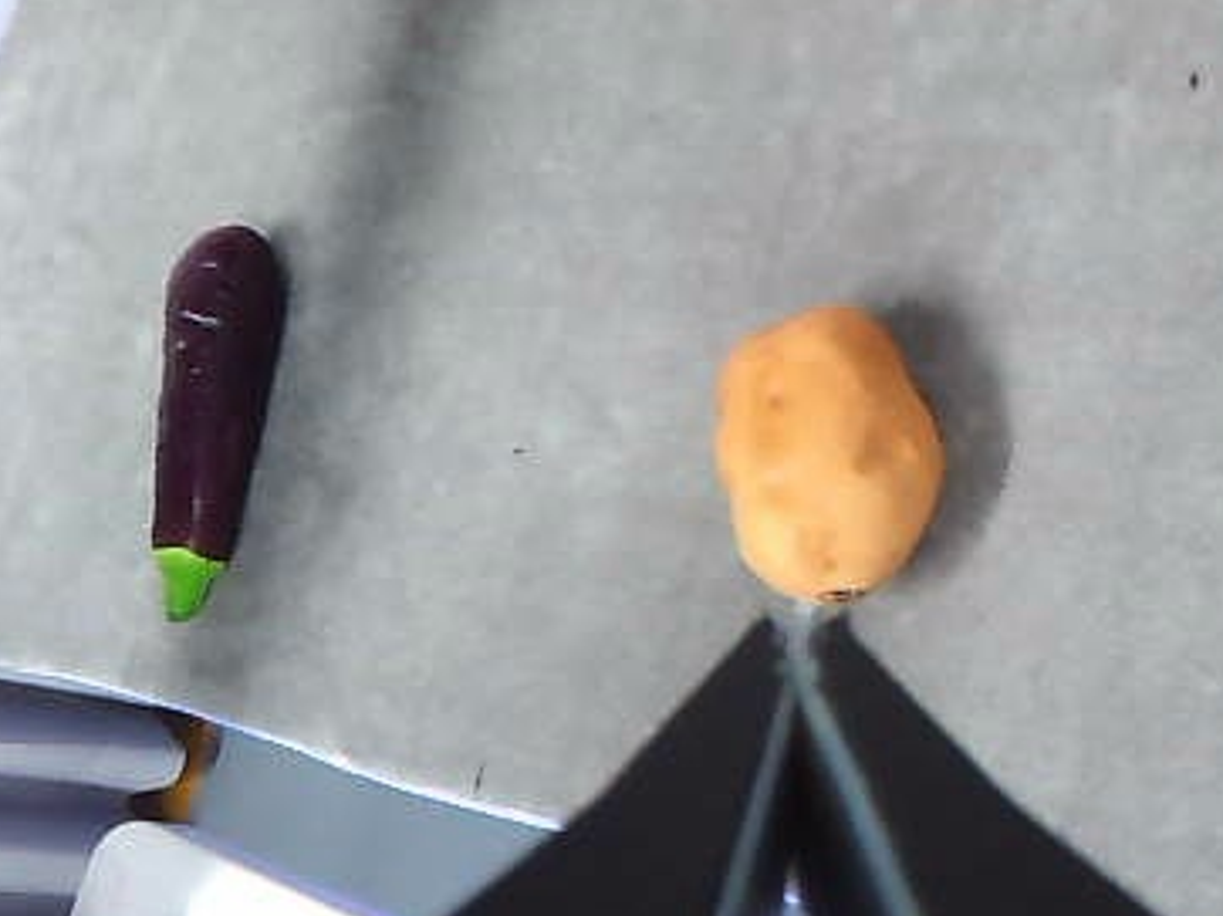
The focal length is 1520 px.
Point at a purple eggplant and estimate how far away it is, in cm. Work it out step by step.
Position in the image: (221, 414)
Edge pixels: (195, 612), (234, 229)
Span in the image = sqrt((234 - 195)^2 + (612 - 229)^2) = 385 px
True span ≈ 16.4 cm
Distance = focal length * true span / span in the image = 1520 * 16.4 / 385 = 64.7 cm
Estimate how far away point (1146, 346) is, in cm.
43.8
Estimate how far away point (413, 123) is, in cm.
66.7
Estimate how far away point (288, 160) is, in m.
0.71
